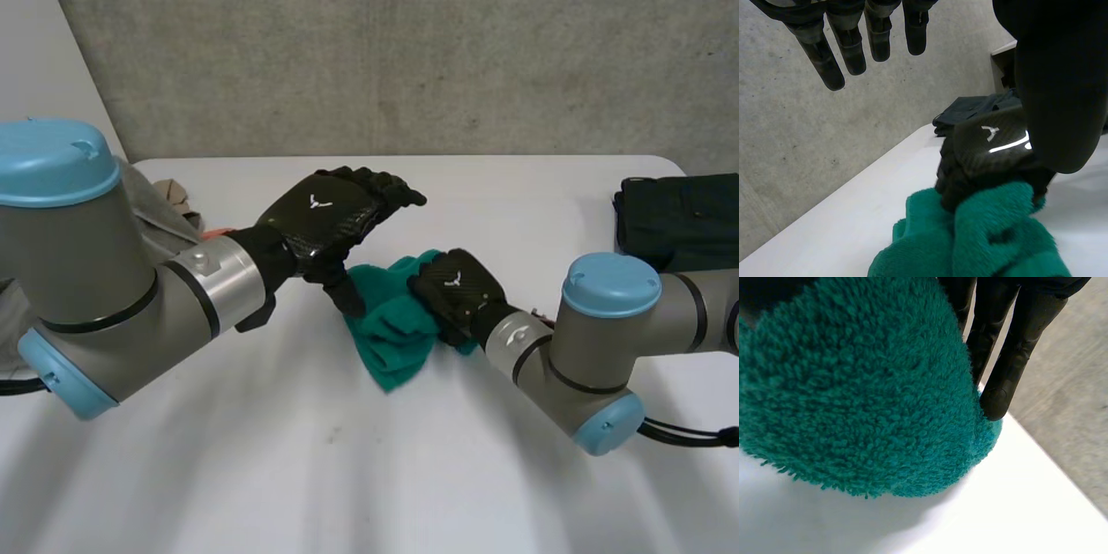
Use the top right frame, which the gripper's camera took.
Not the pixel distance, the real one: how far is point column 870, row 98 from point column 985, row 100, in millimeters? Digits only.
391
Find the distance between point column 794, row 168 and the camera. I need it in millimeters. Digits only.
592
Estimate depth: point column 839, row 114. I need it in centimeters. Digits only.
70.5
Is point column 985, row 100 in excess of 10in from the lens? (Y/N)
Y
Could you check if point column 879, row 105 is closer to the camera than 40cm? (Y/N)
N
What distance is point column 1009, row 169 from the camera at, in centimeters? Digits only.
19.9
